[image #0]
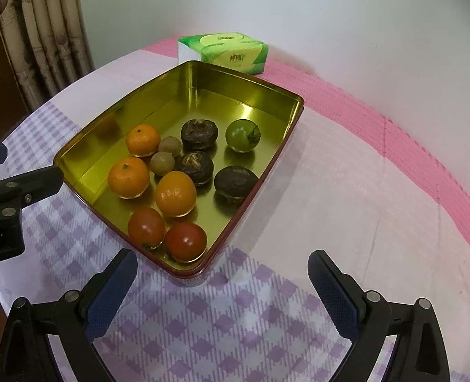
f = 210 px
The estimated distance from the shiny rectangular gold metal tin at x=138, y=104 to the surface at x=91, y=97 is 148 millimetres.
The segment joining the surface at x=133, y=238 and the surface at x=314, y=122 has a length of 278 millimetres.
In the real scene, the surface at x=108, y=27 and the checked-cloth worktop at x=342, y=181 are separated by 969 millimetres, point to point.
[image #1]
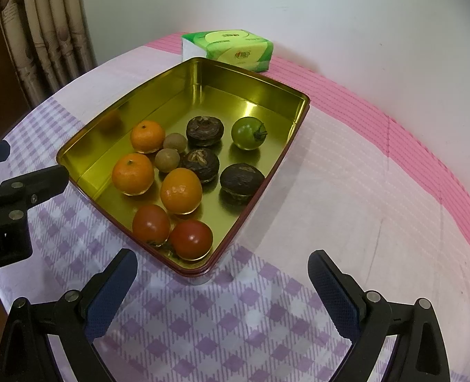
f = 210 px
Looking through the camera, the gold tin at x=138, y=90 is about 208 millimetres away.
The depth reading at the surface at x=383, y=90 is 317 millimetres.
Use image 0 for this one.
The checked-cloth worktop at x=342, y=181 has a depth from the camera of 235 millimetres.
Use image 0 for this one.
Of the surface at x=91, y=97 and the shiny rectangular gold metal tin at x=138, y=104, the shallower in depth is the shiny rectangular gold metal tin at x=138, y=104.
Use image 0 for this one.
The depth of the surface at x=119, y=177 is 166 millimetres.
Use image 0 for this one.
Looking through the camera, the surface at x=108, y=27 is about 555 millimetres away.
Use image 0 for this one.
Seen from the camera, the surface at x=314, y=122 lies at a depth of 289 millimetres.
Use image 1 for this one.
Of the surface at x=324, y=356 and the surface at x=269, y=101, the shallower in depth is the surface at x=324, y=356.
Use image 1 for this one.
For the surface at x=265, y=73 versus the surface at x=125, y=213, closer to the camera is the surface at x=125, y=213.
